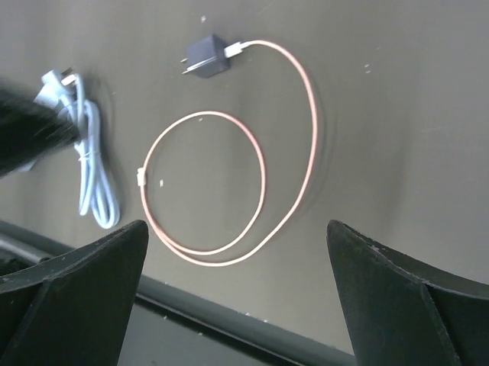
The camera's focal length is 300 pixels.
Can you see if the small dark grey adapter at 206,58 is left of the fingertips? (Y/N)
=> Y
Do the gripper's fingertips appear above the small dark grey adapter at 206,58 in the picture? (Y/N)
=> N
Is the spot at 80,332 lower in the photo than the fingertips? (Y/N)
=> Y
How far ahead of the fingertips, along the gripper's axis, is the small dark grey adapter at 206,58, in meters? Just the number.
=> 0.202
